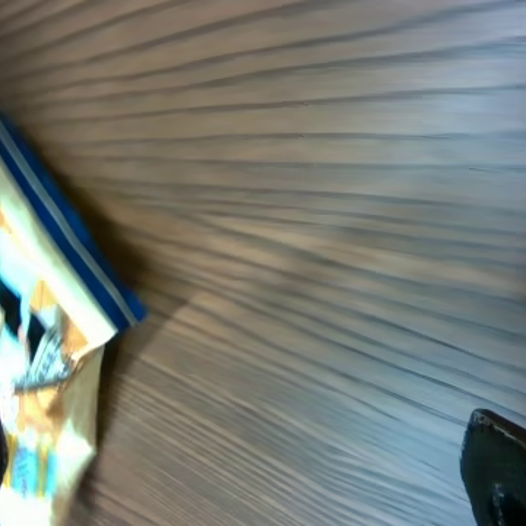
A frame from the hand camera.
Is the packet at pixel 48,304 within a radius of 300 mm around the gripper fingertips?

yes

